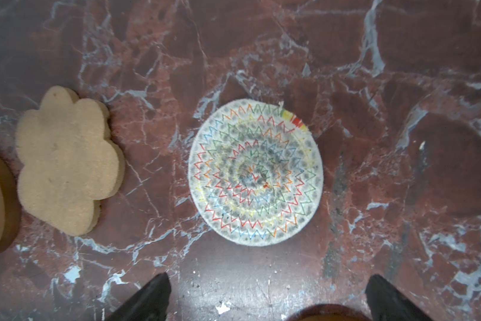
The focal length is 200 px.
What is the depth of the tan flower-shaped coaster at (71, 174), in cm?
19.2
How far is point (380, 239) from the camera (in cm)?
14.7
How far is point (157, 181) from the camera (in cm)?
17.7
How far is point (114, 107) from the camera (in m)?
0.180
